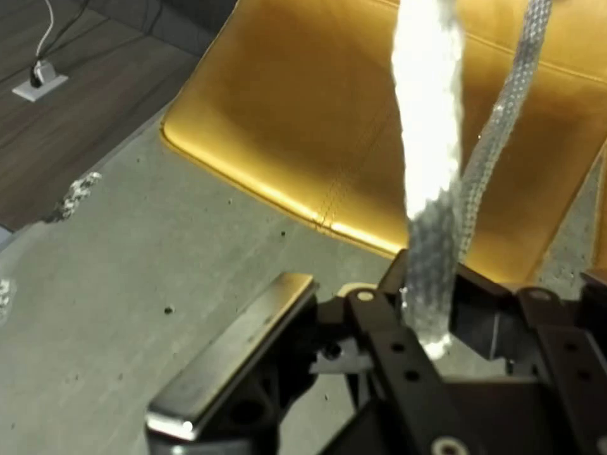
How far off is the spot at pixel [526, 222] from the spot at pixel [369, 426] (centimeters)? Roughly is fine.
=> 34
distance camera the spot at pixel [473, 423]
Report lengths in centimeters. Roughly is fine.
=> 8
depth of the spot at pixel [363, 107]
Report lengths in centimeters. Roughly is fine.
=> 45
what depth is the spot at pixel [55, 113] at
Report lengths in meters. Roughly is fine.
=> 1.41
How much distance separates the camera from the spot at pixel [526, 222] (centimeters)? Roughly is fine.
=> 38
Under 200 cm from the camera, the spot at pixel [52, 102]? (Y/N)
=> Y
